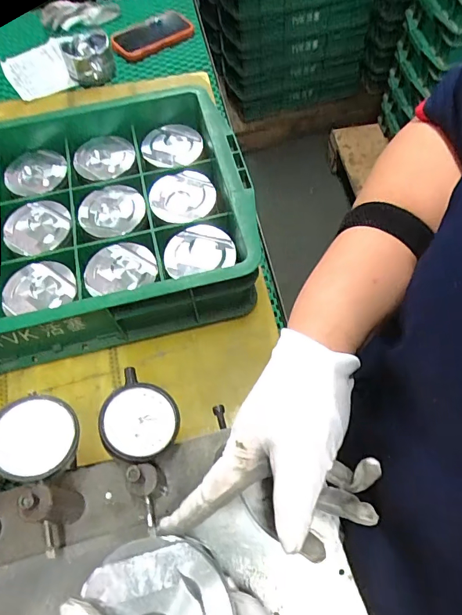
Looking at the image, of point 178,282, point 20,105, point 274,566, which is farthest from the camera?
point 20,105

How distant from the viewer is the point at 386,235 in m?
0.278

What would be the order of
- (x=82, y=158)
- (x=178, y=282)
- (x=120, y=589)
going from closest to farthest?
(x=120, y=589) → (x=178, y=282) → (x=82, y=158)

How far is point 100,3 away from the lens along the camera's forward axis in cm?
100.5

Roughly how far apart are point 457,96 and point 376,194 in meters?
0.075

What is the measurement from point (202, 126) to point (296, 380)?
0.477m

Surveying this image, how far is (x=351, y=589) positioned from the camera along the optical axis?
0.261 metres

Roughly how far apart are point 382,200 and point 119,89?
0.717 metres

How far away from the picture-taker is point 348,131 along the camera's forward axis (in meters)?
1.536

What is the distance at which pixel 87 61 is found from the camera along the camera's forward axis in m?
0.821

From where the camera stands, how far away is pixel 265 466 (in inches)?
9.65

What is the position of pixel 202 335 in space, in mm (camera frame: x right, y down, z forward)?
(-35, 34, 518)

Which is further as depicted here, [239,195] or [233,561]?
[239,195]

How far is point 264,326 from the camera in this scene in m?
0.517

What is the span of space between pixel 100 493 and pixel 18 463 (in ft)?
0.226

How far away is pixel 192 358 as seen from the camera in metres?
0.507

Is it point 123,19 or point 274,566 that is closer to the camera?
point 274,566

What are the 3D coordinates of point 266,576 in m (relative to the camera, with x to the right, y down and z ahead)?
(0.023, 0.173, 0.267)

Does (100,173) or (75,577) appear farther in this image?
(100,173)

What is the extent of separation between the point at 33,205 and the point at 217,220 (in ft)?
0.813

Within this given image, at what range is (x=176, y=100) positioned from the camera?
2.026 ft

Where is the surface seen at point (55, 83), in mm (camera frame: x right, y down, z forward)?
(-384, -491, 931)

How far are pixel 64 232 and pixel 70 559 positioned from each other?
388 millimetres
